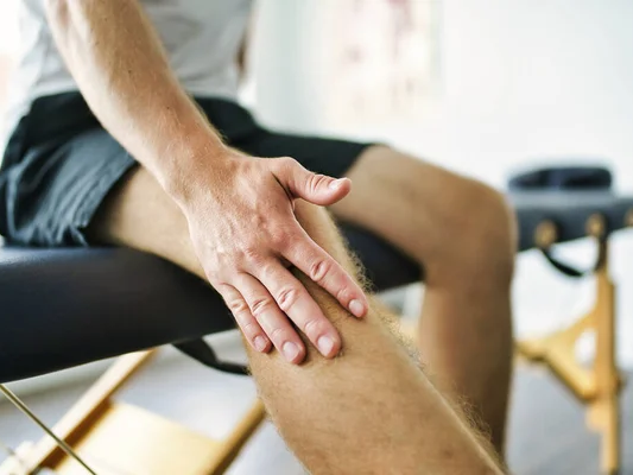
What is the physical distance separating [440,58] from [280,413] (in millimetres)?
2388

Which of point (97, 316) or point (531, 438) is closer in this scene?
point (97, 316)

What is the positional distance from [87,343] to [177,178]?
0.14 m

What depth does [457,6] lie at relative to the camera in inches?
99.6

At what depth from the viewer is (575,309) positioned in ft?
7.80

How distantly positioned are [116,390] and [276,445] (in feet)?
1.82

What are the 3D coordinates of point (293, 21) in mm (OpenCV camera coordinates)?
(-107, -1017, 3012)

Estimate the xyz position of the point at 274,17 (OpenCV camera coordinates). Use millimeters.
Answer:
(-196, -1035, 2997)

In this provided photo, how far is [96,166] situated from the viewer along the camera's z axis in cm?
59

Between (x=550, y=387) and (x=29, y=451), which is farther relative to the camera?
(x=550, y=387)

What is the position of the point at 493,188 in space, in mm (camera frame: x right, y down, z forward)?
(214, -60, 775)

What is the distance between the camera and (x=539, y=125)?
2.37 m

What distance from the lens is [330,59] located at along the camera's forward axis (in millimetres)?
2963

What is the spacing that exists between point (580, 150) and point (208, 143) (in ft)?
6.76

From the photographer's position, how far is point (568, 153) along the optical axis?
7.55 ft

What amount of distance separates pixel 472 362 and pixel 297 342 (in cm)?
33

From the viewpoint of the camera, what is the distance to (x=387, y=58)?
9.22 ft

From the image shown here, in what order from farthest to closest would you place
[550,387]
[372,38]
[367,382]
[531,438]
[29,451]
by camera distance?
1. [372,38]
2. [550,387]
3. [531,438]
4. [29,451]
5. [367,382]

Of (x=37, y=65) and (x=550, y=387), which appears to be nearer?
(x=37, y=65)

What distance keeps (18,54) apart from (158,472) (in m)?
0.52

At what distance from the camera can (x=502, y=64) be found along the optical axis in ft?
7.98

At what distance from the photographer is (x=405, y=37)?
2.71 m

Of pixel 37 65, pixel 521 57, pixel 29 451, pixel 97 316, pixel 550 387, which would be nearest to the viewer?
pixel 97 316
